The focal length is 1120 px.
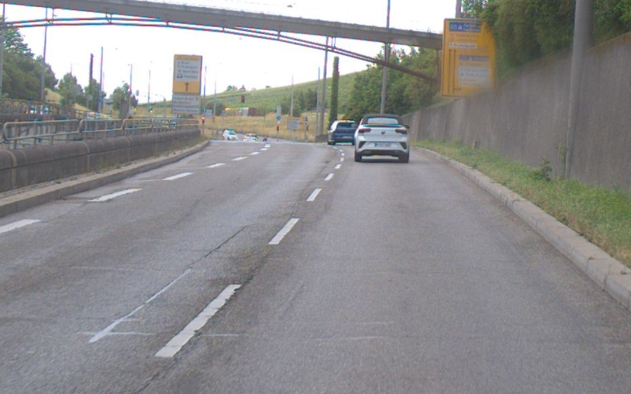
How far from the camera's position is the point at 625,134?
54.6 ft

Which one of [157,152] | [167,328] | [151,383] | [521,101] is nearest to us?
[151,383]

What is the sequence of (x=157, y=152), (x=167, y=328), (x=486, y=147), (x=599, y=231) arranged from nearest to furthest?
(x=167, y=328), (x=599, y=231), (x=157, y=152), (x=486, y=147)

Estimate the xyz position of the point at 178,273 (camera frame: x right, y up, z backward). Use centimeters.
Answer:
(-127, -68, -1078)

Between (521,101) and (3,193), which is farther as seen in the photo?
(521,101)

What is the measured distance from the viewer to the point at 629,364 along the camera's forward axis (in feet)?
22.6

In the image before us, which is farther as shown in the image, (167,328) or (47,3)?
(47,3)

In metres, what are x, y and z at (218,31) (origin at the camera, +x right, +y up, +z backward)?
(-6.15, 10.00, -71.25)

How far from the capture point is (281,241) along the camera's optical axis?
1332cm

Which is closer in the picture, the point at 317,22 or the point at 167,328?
the point at 167,328

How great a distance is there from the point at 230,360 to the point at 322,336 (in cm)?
86

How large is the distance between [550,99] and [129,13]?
4890 centimetres

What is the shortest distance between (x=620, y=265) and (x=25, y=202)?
962 centimetres

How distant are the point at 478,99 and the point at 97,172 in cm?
2296

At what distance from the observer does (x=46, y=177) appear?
19.9m

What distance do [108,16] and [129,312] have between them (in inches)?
2434

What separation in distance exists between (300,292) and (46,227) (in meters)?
5.96

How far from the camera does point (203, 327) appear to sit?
8172 millimetres

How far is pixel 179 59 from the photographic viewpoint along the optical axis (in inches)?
2385

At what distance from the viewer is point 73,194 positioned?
19.6 meters

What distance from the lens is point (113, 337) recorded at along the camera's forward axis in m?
7.71

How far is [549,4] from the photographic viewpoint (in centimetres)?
3260

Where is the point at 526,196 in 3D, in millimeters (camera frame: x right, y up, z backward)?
(3460, -8, -18213)
